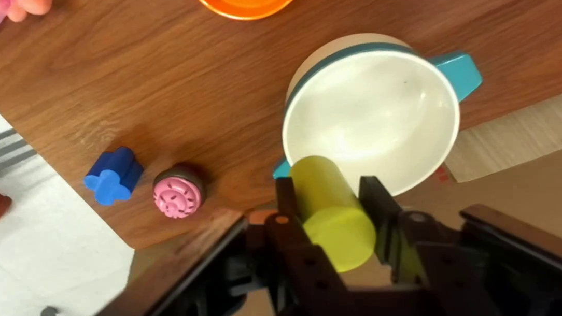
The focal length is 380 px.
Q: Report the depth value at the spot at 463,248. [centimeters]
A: Approx. 11.2 cm
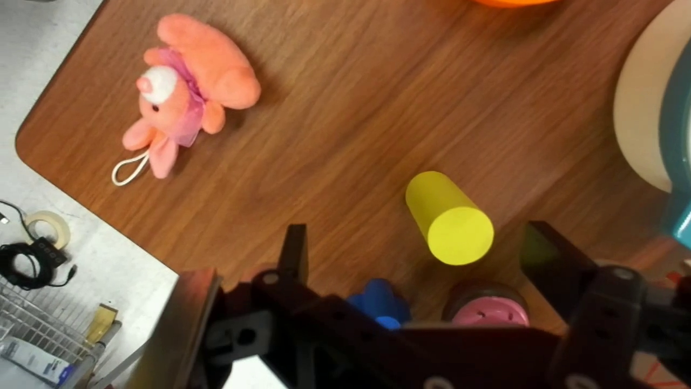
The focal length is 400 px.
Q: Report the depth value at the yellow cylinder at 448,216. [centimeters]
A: Approx. 17.6 cm
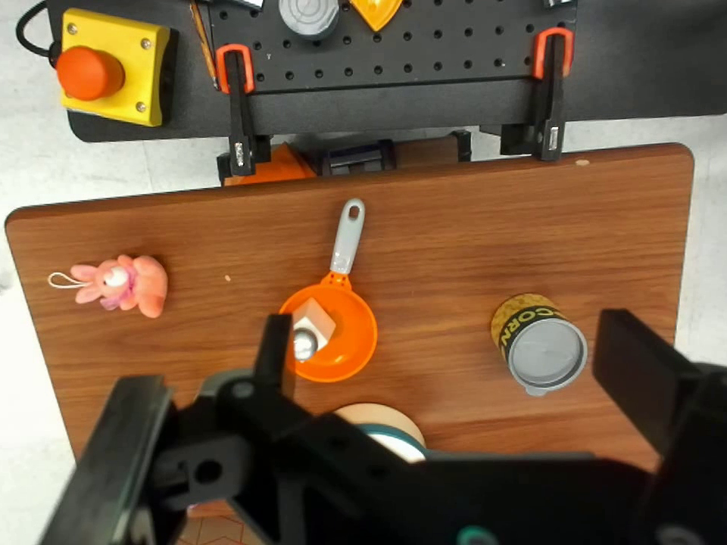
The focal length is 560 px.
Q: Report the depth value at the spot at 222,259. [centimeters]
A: Approx. 49.2 cm
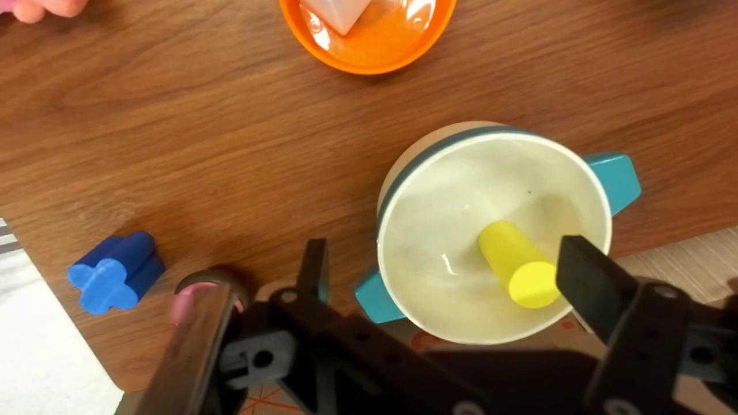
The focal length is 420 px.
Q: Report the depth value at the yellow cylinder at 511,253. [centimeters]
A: Approx. 24.8 cm
